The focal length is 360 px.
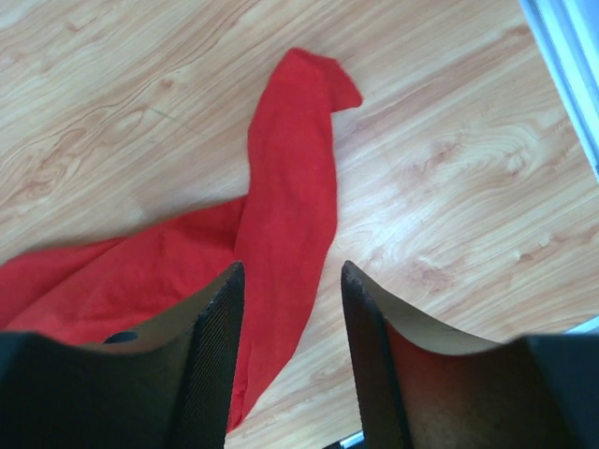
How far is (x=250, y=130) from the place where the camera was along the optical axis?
11.54 inches

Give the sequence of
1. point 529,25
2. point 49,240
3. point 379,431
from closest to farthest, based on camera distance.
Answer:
point 379,431 → point 529,25 → point 49,240

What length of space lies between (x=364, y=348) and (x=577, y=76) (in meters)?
0.313

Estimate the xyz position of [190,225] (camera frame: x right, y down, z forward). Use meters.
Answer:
(-0.086, 0.002, 0.296)

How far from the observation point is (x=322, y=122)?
0.274 m

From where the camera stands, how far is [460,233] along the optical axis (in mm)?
313

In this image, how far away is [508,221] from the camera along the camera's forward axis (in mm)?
309

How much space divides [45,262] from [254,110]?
211 mm

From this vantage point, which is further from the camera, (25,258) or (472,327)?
(472,327)

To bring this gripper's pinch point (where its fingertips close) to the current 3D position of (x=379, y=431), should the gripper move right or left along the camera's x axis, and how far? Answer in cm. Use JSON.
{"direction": "right", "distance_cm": 2.1}

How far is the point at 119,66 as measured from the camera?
0.287 meters

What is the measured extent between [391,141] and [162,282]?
21.5 cm

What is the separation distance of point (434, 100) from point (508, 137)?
6.9 cm

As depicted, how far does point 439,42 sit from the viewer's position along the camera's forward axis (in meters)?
0.278

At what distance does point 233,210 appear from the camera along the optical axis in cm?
30.3

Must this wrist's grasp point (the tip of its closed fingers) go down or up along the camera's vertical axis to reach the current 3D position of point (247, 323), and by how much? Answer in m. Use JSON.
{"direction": "down", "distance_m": 0.064}

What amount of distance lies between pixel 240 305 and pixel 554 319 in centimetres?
32.9

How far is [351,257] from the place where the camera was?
1.050 feet

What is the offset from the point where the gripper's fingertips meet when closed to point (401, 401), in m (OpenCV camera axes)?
(0.021, 0.014, -0.080)

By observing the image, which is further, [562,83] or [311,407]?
[311,407]

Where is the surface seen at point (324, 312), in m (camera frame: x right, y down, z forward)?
(0.026, 0.082, 0.332)

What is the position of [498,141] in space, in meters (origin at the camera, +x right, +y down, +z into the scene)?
(0.166, -0.067, 0.294)

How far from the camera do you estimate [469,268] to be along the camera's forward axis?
0.320 m

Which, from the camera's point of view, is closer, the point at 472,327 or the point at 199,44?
the point at 199,44

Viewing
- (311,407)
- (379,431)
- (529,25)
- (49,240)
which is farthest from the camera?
(311,407)

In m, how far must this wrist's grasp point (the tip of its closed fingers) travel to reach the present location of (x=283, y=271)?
0.148

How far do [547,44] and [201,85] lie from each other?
0.896 feet
